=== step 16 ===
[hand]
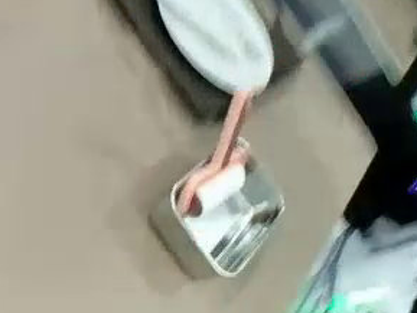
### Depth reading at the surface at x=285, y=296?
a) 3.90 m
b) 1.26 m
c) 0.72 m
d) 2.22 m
c) 0.72 m

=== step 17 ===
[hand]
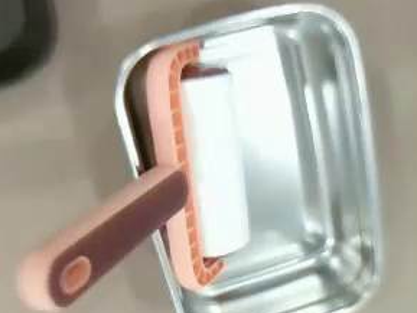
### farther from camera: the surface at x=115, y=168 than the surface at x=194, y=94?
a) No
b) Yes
b) Yes

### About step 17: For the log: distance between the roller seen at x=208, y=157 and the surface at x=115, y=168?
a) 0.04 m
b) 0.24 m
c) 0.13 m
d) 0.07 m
d) 0.07 m

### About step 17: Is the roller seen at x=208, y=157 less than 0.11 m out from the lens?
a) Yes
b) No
b) No

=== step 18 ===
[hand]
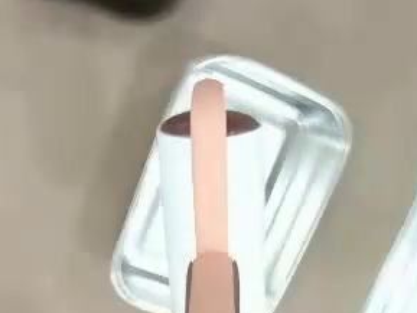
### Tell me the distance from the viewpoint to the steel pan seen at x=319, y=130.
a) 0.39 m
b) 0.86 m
a) 0.39 m

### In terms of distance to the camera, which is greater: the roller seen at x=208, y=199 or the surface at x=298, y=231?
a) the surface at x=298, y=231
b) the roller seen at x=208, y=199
a) the surface at x=298, y=231

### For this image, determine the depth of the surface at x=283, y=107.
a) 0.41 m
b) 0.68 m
a) 0.41 m

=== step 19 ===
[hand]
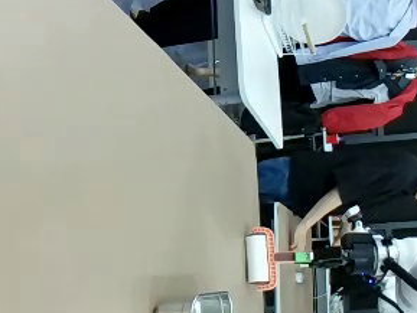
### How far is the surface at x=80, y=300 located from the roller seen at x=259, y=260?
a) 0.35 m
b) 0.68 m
b) 0.68 m

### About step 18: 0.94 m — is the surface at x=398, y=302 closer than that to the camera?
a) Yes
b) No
a) Yes

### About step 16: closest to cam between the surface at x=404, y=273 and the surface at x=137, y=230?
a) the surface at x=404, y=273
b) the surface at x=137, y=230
b) the surface at x=137, y=230

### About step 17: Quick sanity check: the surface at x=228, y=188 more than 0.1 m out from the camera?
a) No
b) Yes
b) Yes

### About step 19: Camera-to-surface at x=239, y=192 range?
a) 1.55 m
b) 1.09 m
b) 1.09 m

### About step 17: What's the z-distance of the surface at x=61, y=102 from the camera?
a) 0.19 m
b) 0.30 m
b) 0.30 m

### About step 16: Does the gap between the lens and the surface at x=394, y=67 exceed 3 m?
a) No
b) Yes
a) No

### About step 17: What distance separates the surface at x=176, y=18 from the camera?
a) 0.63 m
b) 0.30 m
b) 0.30 m

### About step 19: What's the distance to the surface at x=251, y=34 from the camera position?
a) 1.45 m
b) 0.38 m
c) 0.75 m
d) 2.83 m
a) 1.45 m

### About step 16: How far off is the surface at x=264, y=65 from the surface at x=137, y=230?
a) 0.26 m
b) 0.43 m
b) 0.43 m

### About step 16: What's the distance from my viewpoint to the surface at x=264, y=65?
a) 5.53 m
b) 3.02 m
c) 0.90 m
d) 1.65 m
c) 0.90 m

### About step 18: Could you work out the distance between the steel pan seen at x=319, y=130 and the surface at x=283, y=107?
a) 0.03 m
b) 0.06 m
a) 0.03 m

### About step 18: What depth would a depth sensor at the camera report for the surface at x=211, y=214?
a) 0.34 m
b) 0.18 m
b) 0.18 m

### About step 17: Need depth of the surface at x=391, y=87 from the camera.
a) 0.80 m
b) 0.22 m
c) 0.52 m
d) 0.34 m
d) 0.34 m

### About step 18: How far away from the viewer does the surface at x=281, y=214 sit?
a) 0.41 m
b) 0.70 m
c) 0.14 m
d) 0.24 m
a) 0.41 m

